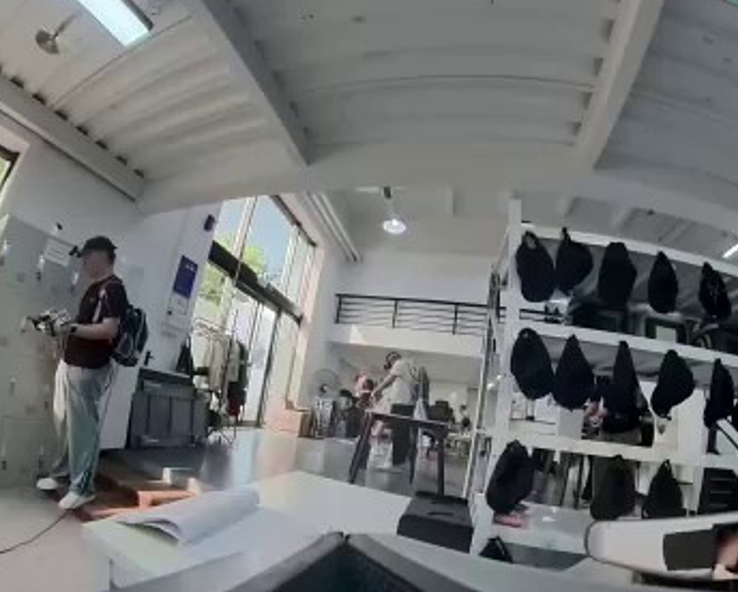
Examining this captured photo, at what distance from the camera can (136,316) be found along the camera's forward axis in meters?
1.881

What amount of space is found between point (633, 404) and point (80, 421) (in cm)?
276.8

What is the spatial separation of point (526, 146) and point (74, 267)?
330.8cm

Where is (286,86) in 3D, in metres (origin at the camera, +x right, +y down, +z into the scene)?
(-0.490, -1.360, 1.956)

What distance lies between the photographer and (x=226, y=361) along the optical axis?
379.1cm

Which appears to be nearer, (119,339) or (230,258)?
(119,339)

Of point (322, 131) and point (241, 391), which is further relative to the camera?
point (241, 391)

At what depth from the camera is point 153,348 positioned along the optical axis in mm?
2991

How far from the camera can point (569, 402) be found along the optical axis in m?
1.018

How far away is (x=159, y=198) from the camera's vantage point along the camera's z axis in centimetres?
282.0

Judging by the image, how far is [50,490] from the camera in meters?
1.301

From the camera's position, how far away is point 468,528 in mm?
459

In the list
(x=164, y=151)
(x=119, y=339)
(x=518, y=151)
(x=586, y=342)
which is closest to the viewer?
(x=586, y=342)

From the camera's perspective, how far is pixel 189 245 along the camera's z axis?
3.647 meters

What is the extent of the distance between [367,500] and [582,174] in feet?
7.489

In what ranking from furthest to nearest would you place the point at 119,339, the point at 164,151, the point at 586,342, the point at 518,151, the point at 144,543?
the point at 164,151 → the point at 518,151 → the point at 119,339 → the point at 586,342 → the point at 144,543

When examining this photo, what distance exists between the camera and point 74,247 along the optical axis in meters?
1.937

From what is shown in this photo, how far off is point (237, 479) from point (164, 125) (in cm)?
287.7

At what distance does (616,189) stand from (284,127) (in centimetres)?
215.4

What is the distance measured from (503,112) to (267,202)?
15.382 feet

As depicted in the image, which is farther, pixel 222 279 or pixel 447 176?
pixel 222 279

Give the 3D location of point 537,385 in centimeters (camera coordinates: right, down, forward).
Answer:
(59.4, 28.7, 104.4)

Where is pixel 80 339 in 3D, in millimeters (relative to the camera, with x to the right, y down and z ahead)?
(-1741, 173, 1532)
